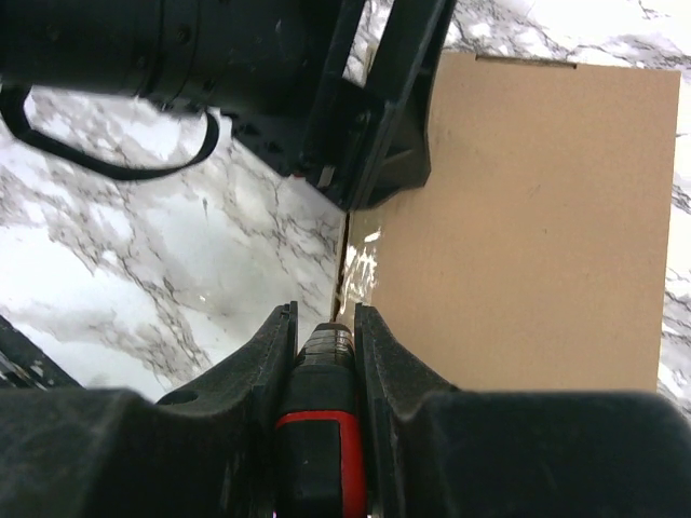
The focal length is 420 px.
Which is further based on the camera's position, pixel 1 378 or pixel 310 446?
pixel 1 378

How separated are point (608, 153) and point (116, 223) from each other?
344 mm

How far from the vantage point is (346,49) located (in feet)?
0.51

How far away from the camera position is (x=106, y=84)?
12.6 centimetres

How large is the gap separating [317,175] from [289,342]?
83 millimetres

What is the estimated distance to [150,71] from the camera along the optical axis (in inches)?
5.03

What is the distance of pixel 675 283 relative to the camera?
295mm

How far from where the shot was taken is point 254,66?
146mm

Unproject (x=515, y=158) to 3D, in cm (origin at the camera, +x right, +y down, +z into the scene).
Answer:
(9.8, -6.1, 24.7)

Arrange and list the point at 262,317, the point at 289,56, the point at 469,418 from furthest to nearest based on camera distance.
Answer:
the point at 262,317 > the point at 289,56 > the point at 469,418

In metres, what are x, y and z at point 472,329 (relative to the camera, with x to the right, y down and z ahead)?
(0.070, 0.039, 0.241)

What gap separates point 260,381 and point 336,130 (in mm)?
123

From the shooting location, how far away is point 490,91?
0.25 m

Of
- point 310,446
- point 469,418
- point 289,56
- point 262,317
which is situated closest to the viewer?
point 469,418

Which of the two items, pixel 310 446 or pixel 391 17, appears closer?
pixel 310 446

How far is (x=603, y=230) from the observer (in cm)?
24.1

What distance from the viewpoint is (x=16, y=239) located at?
331 millimetres

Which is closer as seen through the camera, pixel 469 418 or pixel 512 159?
pixel 469 418

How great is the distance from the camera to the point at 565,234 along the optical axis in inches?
9.53

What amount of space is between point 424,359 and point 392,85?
0.488ft

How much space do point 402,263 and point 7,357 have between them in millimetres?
317

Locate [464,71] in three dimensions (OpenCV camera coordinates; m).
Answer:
(0.070, -0.114, 0.253)
